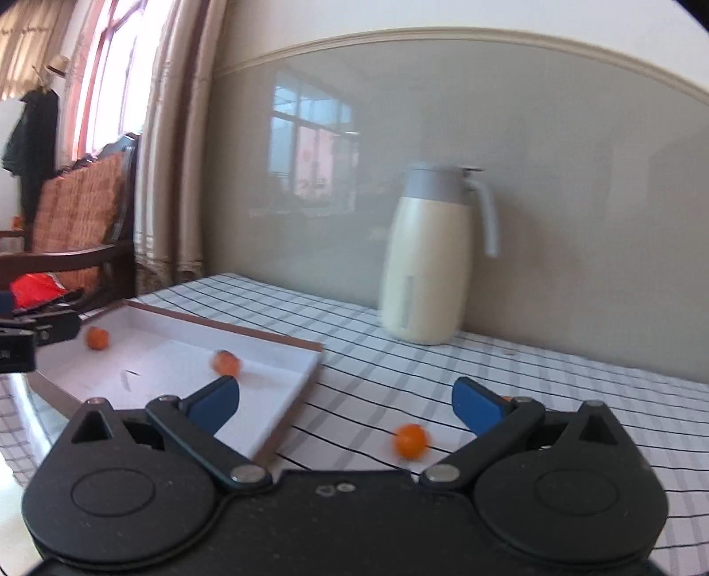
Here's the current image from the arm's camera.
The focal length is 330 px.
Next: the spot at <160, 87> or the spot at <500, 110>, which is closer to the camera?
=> spot at <500, 110>
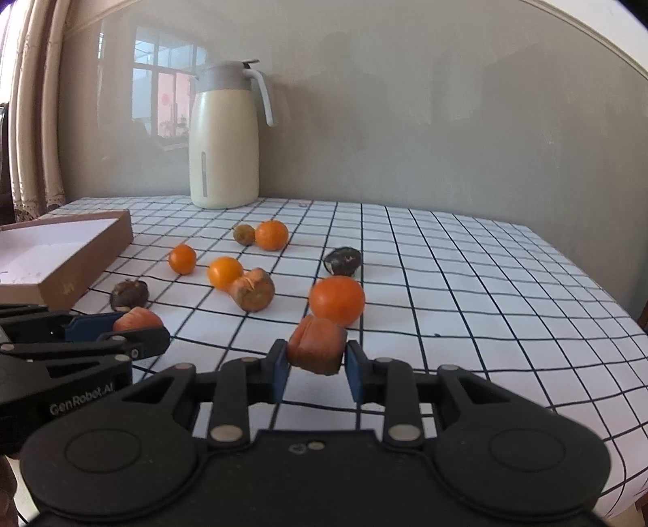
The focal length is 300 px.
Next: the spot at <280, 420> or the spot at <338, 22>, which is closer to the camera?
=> spot at <280, 420>
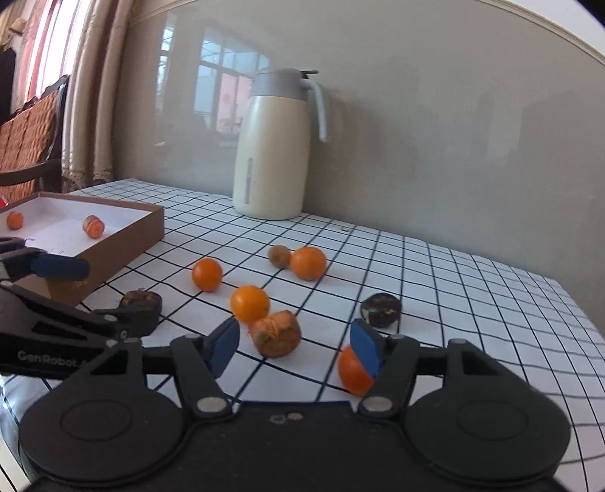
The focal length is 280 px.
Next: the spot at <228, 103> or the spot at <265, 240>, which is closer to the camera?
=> spot at <265, 240>
